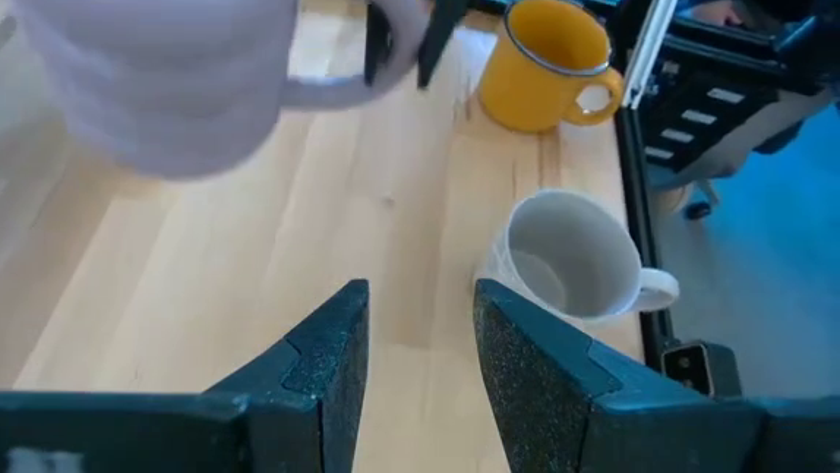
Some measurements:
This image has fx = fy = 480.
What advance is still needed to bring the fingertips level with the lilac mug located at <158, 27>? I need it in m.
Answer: 0.029m
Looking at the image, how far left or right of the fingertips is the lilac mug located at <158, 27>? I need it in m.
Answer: 0.064m to the left
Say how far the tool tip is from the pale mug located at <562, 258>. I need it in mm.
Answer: 327mm
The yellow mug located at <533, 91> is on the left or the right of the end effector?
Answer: Right
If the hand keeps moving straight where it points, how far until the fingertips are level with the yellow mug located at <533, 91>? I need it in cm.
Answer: 38.2cm
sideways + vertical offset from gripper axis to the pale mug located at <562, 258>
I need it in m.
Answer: 0.147m to the right, then 0.117m down
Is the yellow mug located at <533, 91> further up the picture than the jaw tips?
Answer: Yes
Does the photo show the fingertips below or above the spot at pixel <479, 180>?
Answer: Below
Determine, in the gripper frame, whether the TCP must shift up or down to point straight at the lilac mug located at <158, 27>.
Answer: Up
